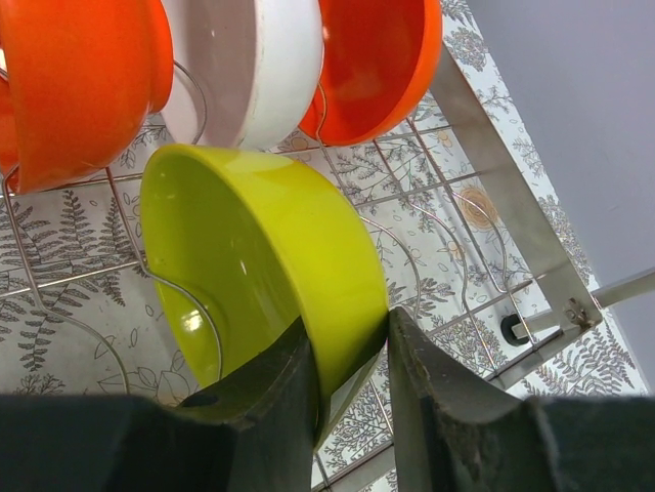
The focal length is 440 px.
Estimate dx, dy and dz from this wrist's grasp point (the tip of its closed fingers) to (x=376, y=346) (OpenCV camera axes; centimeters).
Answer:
(0.6, 1.0, -1.9)

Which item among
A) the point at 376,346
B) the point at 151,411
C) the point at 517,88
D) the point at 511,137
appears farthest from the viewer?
the point at 517,88

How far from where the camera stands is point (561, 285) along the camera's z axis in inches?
10.82

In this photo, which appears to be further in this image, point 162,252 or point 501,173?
point 501,173

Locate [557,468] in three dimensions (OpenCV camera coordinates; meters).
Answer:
(0.016, 0.015, 0.029)

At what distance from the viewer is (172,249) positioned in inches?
7.35

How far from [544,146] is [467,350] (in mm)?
297

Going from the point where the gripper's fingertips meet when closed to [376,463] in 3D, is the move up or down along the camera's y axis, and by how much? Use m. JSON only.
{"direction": "down", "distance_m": 0.103}

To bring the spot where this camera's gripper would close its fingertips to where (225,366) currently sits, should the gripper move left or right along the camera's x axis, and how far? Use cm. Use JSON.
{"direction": "left", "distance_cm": 5.2}

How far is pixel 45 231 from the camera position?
0.229m

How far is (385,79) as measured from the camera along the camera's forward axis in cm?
25.0

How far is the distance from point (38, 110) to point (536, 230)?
0.264 meters

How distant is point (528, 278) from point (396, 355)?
30.1cm

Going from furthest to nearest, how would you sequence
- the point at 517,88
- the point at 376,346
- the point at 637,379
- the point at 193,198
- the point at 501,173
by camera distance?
the point at 517,88 → the point at 637,379 → the point at 501,173 → the point at 193,198 → the point at 376,346

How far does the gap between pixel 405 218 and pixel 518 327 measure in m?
0.117

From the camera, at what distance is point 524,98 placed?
0.499 metres

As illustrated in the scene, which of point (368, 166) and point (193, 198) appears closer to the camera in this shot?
point (193, 198)

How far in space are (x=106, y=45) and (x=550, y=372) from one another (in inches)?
13.29

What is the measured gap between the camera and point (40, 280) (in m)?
0.220

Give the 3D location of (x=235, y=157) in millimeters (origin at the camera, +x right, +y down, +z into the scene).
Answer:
(-27, -26, 134)

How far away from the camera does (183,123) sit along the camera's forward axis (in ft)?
0.794

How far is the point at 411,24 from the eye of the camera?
0.722ft

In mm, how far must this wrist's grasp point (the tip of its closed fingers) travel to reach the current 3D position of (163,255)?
86

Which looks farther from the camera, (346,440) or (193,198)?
(346,440)

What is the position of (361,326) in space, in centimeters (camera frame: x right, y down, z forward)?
(1.0, 2.3, 12.4)

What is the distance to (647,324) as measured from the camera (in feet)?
1.333

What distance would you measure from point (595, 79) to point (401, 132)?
9.14 inches
